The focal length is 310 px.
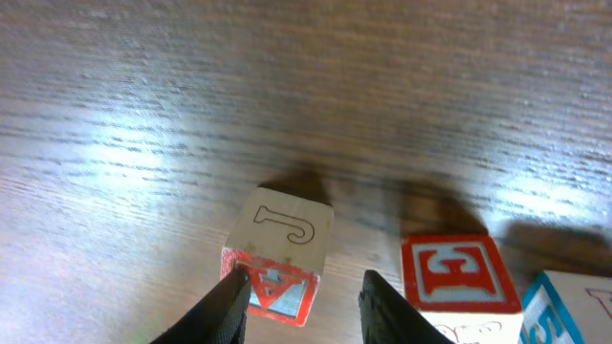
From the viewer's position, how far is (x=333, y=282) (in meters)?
0.133

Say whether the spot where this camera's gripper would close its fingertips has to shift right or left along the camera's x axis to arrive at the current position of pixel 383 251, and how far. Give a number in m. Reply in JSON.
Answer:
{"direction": "right", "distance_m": 0.031}

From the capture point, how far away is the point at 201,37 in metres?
0.087

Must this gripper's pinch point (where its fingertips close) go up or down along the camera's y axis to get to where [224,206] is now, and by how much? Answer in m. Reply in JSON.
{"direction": "up", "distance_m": 0.021}

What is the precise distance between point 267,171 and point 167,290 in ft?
0.331

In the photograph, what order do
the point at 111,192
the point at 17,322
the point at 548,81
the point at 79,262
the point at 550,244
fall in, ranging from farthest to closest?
the point at 17,322 > the point at 79,262 > the point at 111,192 > the point at 550,244 > the point at 548,81

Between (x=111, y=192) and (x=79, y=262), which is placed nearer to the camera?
(x=111, y=192)

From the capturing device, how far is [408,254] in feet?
0.344

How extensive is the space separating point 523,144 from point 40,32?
0.486 ft

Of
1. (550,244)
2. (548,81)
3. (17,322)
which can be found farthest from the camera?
(17,322)

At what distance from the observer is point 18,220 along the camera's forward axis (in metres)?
0.152

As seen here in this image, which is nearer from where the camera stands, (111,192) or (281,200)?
(281,200)

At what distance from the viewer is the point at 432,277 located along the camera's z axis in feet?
0.314

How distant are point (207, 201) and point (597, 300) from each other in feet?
0.443

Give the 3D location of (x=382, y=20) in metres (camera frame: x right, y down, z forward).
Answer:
(0.019, -0.037, 0.076)

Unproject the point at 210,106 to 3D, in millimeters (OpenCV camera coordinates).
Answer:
(-29, -20, 98)

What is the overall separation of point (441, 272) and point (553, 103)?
0.185 feet

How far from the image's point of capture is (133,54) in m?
0.094

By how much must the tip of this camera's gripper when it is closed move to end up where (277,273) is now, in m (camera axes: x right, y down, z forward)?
(-0.007, -0.005, -0.004)

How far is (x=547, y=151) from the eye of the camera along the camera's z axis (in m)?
0.086

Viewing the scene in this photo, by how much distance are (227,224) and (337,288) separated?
0.055 meters

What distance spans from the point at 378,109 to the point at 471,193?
4.1cm

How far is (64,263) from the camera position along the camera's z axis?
167 mm

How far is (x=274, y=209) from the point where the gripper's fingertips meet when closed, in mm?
26

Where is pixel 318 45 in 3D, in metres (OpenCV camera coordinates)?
(0.004, -0.033, 0.082)

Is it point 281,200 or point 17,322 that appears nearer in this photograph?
point 281,200

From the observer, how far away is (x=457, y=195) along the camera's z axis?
9.9 centimetres
